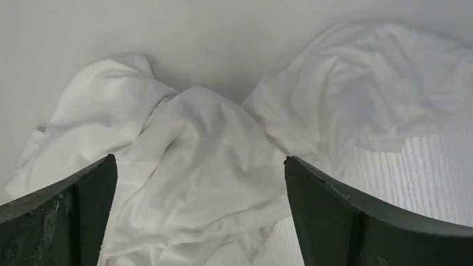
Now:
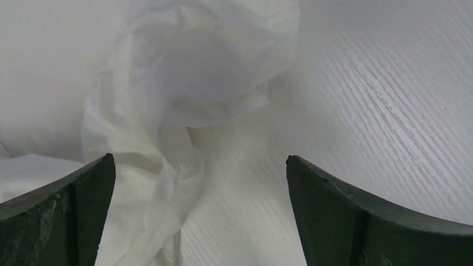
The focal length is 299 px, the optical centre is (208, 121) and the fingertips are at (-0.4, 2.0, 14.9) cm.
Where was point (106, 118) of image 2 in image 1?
[284, 110]
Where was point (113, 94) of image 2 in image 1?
[292, 94]
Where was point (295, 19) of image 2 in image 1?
[458, 104]
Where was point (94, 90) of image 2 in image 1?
[275, 81]
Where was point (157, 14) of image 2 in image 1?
[359, 51]
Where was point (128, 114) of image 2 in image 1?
[307, 116]
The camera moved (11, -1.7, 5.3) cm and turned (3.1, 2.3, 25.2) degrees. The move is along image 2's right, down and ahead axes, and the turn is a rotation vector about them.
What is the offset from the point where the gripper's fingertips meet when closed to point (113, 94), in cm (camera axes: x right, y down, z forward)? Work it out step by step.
Same point in image 1: (292, 94)
Lens distortion: small
Without the rotation = (292, 94) rotated by (-3.1, -2.3, -25.2) degrees = (263, 80)
Disparity in x = 263 - 113 = 150 px
Pixels from centre = 263 - 208 = 55 px
Depth = (focal length * move right - pixels from centre * move ahead) / disparity = (299 * 11 - 55 * 5.3) / 150 = (3289 - 291.5) / 150 = 2997.5 / 150 = 20.0 cm
Right of the camera = (x - centre x) * depth / focal length = (113 - 208) * 20.0 / 299 = -6.4 cm
Down from the camera = (y - centre y) * depth / focal length = (94 - 121) * 20.0 / 299 = -1.8 cm
From the fingertips = (right, down, depth) - fingertips = (-6.4, -1.8, 20.0) - (-0.4, 2.0, 14.9) = (-6.0, -3.8, 5.1) cm
Between the fingers? no
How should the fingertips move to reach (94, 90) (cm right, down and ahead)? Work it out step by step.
Same point in image 1: (275, 81)
Lens distortion: small
Without the rotation = (275, 81) rotated by (-3.1, -2.3, -25.2) degrees = (243, 75)
Disparity in x = 243 - 94 = 149 px
Pixels from centre = 243 - 208 = 35 px
Depth = (focal length * move right - pixels from centre * move ahead) / disparity = (299 * 11 - 35 * 5.3) / 149 = (3289 - 185.5) / 149 = 3103.5 / 149 = 20.8 cm
Right of the camera = (x - centre x) * depth / focal length = (94 - 208) * 20.8 / 299 = -7.9 cm
Down from the camera = (y - centre y) * depth / focal length = (90 - 121) * 20.8 / 299 = -2.2 cm
From the fingertips = (right, down, depth) - fingertips = (-7.9, -2.2, 20.8) - (-0.4, 2.0, 14.9) = (-7.5, -4.2, 5.9) cm
Between the fingers? no
